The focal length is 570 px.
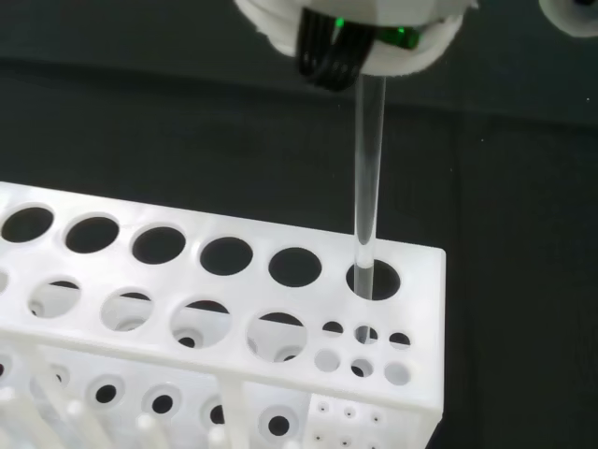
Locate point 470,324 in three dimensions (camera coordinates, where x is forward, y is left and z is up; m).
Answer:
(0.314, -0.092, -0.054)

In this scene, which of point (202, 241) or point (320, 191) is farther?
point (320, 191)

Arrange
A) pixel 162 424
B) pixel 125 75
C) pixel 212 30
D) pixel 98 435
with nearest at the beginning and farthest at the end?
pixel 98 435 → pixel 162 424 → pixel 125 75 → pixel 212 30

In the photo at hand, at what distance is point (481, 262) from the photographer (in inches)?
13.49

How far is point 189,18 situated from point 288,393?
14.58 inches

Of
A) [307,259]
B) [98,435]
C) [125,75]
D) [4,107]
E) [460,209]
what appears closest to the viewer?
[98,435]

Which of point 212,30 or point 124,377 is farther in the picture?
point 212,30

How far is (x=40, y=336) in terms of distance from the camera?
0.206 m

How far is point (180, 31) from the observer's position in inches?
19.78

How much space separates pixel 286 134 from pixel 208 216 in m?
0.183

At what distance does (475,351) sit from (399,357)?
11.6 cm

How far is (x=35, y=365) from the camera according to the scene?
22.6cm

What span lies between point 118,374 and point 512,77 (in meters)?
0.378

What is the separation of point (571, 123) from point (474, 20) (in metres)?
0.155

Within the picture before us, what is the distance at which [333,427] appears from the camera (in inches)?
10.22

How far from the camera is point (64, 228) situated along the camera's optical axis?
9.42 inches

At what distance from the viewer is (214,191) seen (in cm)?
37.4

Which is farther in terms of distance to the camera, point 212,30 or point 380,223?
point 212,30

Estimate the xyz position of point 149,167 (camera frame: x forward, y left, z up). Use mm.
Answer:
(386, 102, 39)

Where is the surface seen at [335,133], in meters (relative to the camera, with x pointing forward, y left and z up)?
(0.418, -0.025, 0.068)

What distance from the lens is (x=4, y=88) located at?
1.439ft

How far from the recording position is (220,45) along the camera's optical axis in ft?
1.606

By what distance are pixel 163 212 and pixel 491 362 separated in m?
0.184
